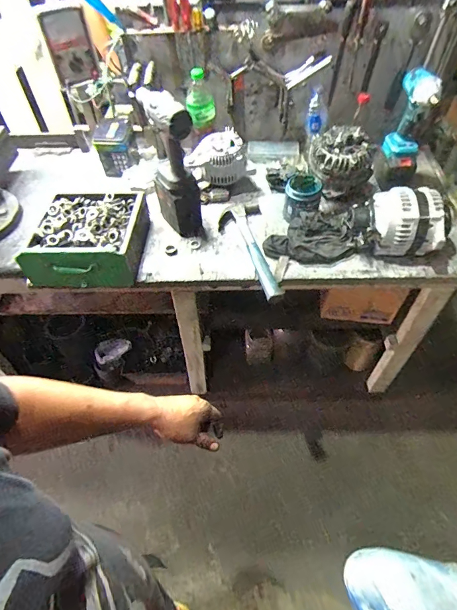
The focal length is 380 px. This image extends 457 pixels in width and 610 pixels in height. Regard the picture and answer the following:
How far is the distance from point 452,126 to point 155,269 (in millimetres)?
2080

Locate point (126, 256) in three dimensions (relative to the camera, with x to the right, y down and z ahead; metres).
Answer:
(-0.229, -0.109, 0.842)

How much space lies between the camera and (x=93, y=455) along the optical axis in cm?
135.5

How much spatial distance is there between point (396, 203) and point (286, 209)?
10.60 inches

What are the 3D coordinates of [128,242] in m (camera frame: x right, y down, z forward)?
(-0.233, -0.146, 0.878)

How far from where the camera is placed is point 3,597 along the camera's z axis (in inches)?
9.10

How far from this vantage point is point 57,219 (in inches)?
36.40

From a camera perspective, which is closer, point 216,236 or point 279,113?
point 216,236

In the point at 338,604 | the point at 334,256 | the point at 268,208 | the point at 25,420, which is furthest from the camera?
the point at 338,604

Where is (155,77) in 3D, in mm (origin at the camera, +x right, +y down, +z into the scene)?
(-208, -654, 1081)

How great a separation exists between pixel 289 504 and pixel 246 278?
976mm

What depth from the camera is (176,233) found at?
3.350ft

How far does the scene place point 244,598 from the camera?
4.093 ft

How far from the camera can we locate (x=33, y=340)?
148.0cm

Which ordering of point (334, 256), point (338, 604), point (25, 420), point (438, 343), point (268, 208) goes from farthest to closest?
point (438, 343) → point (338, 604) → point (268, 208) → point (334, 256) → point (25, 420)

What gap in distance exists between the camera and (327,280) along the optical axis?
0.908 m

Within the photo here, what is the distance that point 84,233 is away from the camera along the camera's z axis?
0.880 meters

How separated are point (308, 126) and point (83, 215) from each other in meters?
0.708

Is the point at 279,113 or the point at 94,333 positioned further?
the point at 94,333

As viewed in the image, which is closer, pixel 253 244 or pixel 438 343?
pixel 253 244

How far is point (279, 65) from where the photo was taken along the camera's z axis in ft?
3.435

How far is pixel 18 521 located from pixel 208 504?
4.150ft

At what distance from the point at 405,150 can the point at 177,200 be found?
2.097ft
